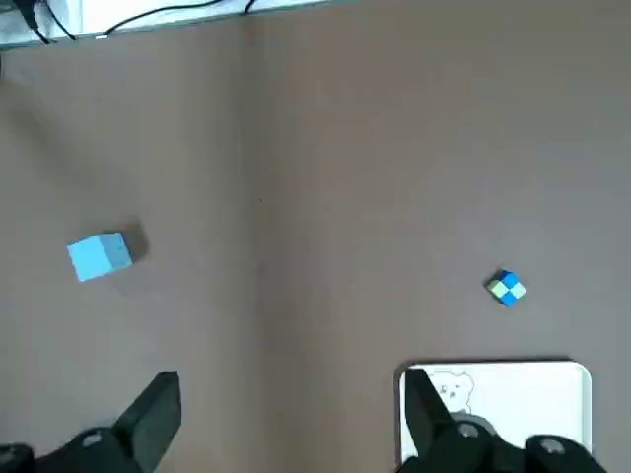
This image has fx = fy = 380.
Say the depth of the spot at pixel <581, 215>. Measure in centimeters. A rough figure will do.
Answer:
60 cm.
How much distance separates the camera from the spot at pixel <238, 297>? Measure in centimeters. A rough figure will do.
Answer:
65 cm.
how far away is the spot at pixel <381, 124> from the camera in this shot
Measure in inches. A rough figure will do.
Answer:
24 in.
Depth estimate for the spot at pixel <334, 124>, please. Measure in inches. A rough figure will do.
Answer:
24 in.
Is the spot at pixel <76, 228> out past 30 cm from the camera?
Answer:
Yes.
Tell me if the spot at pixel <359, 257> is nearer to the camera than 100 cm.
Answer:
Yes.
